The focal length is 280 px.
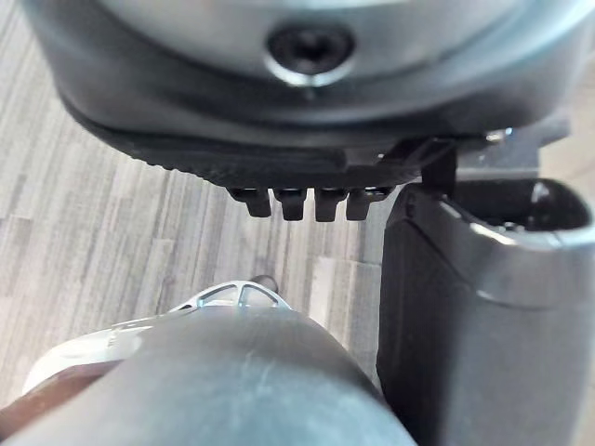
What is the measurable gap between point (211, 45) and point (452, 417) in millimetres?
72

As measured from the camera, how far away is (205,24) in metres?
0.038

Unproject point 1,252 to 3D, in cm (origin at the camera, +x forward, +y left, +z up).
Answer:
(51.0, 58.0, -2.5)

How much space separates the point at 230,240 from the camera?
55.7 centimetres

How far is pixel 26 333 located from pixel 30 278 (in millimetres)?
102

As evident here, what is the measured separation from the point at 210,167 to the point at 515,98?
66 mm

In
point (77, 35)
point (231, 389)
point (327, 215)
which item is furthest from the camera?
point (327, 215)

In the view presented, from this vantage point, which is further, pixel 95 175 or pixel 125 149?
pixel 95 175

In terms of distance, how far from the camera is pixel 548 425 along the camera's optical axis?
0.152ft

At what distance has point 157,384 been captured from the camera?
0.205 ft

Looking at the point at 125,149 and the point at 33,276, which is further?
the point at 33,276

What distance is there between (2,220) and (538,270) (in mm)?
779

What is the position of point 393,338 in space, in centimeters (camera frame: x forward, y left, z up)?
(6.6, -2.0, -2.4)

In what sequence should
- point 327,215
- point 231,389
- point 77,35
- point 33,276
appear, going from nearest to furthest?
point 77,35 < point 231,389 < point 327,215 < point 33,276

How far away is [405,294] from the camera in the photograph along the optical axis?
60mm

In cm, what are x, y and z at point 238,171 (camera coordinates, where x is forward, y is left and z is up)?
(7.5, 1.9, 1.8)

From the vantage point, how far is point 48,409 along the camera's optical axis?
0.066m

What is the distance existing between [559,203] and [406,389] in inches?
1.86

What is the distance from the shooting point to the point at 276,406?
56 millimetres

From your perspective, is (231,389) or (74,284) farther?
(74,284)

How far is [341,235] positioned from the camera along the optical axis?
584mm

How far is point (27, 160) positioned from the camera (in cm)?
52.5

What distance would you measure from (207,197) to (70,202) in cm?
25.6
